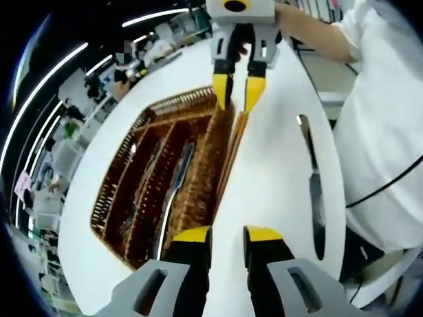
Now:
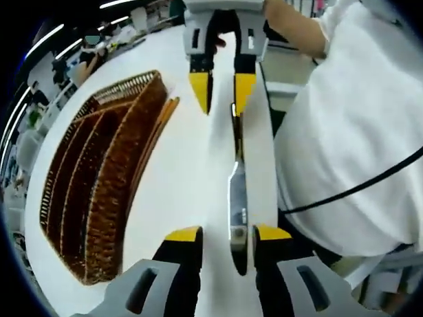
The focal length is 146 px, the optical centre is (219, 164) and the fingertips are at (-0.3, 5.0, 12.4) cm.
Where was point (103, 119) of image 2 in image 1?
[175, 128]
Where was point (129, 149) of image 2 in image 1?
[213, 157]
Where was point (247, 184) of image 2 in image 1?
[322, 185]
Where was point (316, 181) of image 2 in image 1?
[363, 178]
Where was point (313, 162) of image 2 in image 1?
[361, 162]
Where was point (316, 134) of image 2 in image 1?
[361, 137]
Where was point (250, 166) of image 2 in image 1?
[321, 169]
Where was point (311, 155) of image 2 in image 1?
[360, 157]
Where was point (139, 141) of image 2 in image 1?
[220, 151]
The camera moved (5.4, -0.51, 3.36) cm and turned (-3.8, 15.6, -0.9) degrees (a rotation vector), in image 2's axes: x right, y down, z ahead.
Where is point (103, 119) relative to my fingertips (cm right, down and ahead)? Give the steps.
Match in image 1: (175, 128)
Lens distortion: too large to triangulate
Depth by eye ≈ 17.9 cm
Right of the camera ≈ -19.6 cm
Down from the camera ≈ -7.7 cm
Offset = (right, down, depth) − fingertips = (-19.6, -7.7, 17.9) − (-0.3, 5.0, 12.4) = (-19.3, -12.7, 5.5) cm
Between the fingers? no
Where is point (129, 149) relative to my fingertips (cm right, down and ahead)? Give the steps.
Match in image 1: (213, 157)
Lens distortion: too large to triangulate
Depth by eye ≈ 16.3 cm
Right of the camera ≈ -11.7 cm
Down from the camera ≈ -2.0 cm
Offset = (right, down, depth) − fingertips = (-11.7, -2.0, 16.3) − (-0.3, 5.0, 12.4) = (-11.4, -7.0, 3.9) cm
Between the fingers? no
